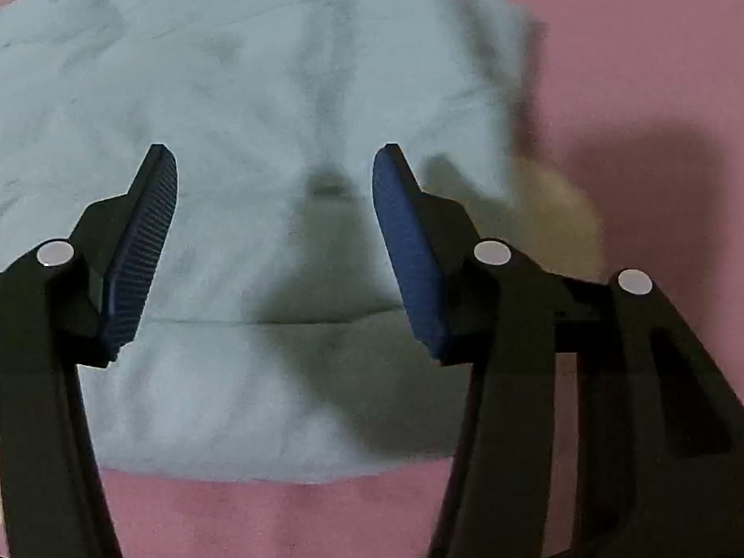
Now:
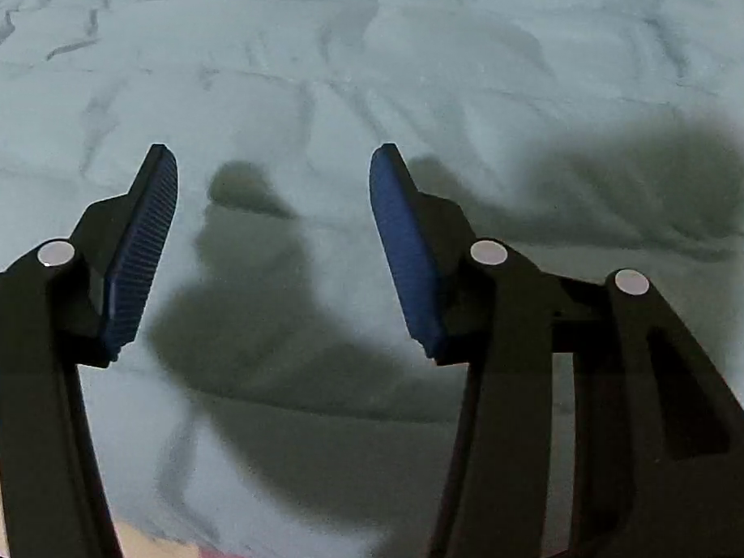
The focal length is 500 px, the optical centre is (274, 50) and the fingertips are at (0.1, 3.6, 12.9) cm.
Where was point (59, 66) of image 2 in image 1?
out of view
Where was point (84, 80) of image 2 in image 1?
out of view
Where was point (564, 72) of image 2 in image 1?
[254, 62]
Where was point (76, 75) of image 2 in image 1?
out of view
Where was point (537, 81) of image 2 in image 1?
[229, 74]
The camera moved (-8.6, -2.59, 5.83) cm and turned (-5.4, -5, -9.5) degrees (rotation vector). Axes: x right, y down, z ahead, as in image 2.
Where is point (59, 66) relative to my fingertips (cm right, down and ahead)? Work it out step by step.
Match in image 1: out of view, so can't triangulate
Depth by eye ≈ 20.1 cm
Right of the camera ≈ -9.3 cm
Down from the camera ≈ 0.7 cm
Offset = (right, down, depth) - fingertips = (-9.3, 0.7, 20.1) - (0.1, 3.6, 12.9) = (-9.4, -2.9, 7.2) cm
Between the fingers? no
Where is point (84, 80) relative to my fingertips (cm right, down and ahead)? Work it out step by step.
Match in image 1: out of view, so can't triangulate
Depth by eye ≈ 19.3 cm
Right of the camera ≈ -7.7 cm
Down from the camera ≈ 1.2 cm
Offset = (right, down, depth) - fingertips = (-7.7, 1.2, 19.3) - (0.1, 3.6, 12.9) = (-7.8, -2.4, 6.4) cm
Between the fingers? no
